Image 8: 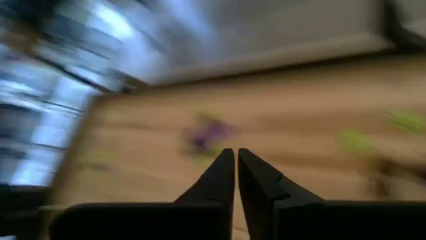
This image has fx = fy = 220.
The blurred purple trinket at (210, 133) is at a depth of 36.1 centimeters.
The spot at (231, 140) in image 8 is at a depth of 33.3 centimeters.
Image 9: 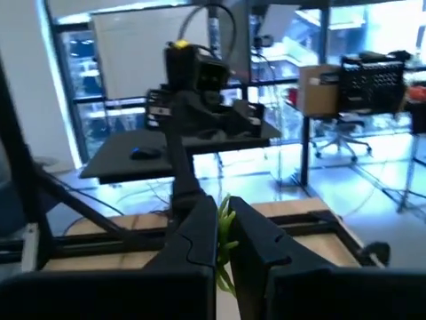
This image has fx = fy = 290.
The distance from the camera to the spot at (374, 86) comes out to 213.1 centimeters.
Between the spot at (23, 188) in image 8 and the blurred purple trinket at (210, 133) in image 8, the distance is 60.9 centimeters.
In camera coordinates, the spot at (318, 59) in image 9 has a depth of 334.8 centimeters.
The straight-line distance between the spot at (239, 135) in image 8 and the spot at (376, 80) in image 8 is 18.8 centimeters.
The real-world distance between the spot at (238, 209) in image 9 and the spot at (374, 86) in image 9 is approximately 241.0 centimeters.
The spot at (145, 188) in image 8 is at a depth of 39.2 centimeters.
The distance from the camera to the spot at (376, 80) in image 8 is 25.7 centimeters.
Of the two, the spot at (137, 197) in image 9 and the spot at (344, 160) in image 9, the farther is the spot at (344, 160) in image 9.
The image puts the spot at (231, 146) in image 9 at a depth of 109.1 centimeters.
